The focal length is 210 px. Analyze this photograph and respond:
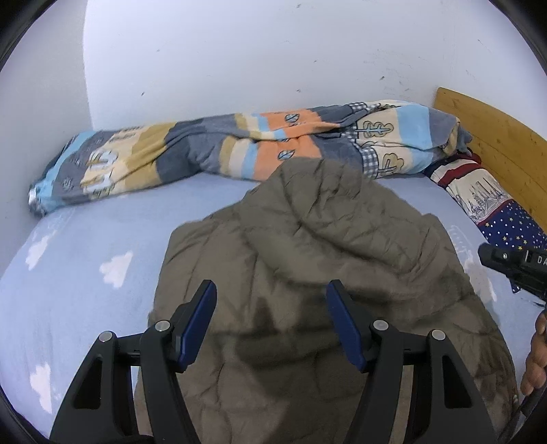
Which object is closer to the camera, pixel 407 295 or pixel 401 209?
pixel 407 295

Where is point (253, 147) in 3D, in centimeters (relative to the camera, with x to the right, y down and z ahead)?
(-4.6, -20.2, 49.5)

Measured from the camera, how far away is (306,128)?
54.9 centimetres

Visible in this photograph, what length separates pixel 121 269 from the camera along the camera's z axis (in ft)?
0.97

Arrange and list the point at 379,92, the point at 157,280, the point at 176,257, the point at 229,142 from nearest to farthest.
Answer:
the point at 176,257
the point at 157,280
the point at 229,142
the point at 379,92

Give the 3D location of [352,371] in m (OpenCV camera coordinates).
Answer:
(0.083, 0.147, 0.169)

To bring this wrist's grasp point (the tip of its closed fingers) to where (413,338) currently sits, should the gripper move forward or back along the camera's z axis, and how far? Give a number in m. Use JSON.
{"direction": "back", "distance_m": 0.067}

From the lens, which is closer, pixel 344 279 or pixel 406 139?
pixel 344 279

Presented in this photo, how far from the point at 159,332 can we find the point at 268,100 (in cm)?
95.5

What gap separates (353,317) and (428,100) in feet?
4.42

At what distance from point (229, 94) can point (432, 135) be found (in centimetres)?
80.6

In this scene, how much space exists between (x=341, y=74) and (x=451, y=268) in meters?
0.91

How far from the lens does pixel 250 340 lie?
0.18 meters

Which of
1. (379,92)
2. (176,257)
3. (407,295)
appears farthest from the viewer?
(379,92)

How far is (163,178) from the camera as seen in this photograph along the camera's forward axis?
493 millimetres

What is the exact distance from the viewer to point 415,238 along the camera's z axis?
9.77 inches

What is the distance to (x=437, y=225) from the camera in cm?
31.2

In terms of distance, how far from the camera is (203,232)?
11.11 inches

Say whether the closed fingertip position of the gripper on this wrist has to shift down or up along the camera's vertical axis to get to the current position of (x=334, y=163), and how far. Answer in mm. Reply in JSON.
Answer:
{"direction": "up", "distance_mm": 129}

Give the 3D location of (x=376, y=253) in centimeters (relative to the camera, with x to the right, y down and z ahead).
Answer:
(11.7, 2.8, 21.6)

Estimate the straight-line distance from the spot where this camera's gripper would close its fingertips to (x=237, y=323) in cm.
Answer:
8.1

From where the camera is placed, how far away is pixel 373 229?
0.778 ft

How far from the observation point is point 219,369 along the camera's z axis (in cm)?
17.2

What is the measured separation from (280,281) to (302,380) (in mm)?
106

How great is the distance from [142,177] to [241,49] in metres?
0.67

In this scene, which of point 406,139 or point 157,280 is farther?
point 406,139

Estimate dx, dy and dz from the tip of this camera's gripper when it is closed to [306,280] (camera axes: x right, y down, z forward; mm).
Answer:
(34, 16, 71)
